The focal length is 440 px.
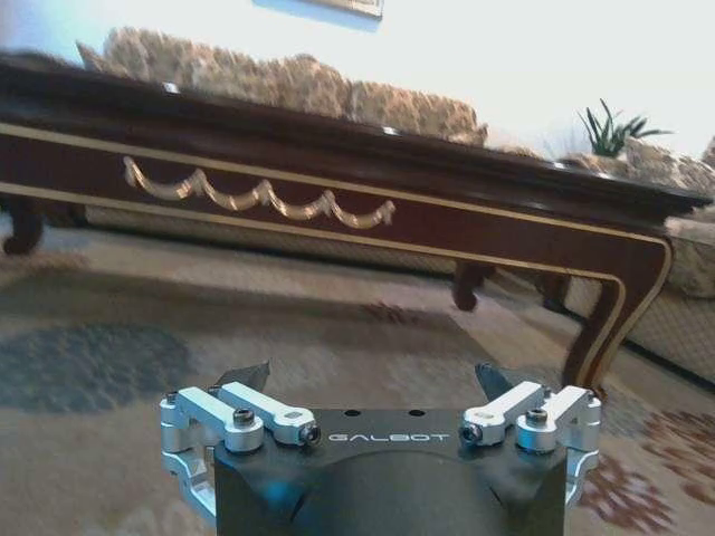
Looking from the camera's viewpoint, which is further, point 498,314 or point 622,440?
point 498,314

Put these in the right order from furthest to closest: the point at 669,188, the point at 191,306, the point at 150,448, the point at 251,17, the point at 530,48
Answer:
1. the point at 530,48
2. the point at 251,17
3. the point at 191,306
4. the point at 669,188
5. the point at 150,448

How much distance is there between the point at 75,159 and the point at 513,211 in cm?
75.8

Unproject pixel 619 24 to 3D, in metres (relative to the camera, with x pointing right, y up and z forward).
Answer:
(1.758, 1.624, 2.845)

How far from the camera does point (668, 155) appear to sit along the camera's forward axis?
1669 millimetres

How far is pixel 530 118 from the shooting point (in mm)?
2910

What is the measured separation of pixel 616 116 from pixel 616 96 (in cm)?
13.2

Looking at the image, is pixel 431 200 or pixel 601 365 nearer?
pixel 431 200

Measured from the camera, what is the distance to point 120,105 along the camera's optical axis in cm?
67.3

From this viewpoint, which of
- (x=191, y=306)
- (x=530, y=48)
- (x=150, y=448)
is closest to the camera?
(x=150, y=448)

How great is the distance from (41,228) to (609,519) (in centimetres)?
164.9

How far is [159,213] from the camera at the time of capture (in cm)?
73.6

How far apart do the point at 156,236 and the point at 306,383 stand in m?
1.294

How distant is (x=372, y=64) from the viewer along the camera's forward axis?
2682 millimetres

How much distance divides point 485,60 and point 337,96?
105.6 cm

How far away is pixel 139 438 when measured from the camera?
2.091ft

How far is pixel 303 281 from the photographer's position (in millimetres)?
1646

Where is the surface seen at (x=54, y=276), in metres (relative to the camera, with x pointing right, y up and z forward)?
(-0.844, -0.016, 1.232)

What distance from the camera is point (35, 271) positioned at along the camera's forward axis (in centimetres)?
124.7

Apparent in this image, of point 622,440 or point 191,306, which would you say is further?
point 191,306

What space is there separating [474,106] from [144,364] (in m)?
2.639

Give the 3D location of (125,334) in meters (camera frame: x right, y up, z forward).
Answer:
(-0.500, -0.141, 0.963)

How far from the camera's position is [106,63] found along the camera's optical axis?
185.6 cm
